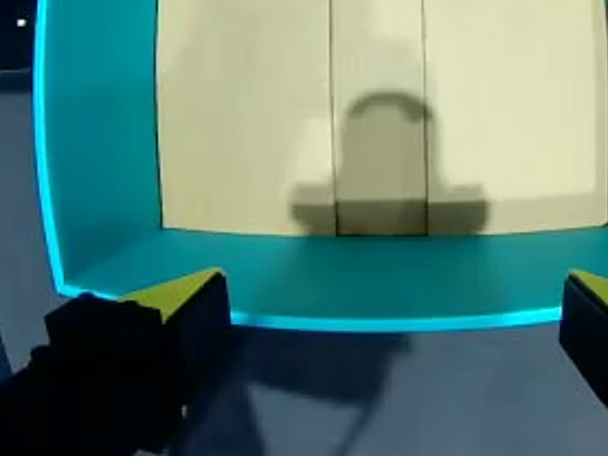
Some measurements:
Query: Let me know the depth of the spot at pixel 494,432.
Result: 37.6 cm or so.
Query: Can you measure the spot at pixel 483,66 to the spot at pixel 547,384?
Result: I get 27.9 cm.
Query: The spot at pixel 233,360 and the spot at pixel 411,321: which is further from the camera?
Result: The spot at pixel 233,360 is farther.
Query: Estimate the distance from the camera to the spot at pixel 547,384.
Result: About 35.4 cm.
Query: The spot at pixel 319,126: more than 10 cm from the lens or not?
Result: Yes.
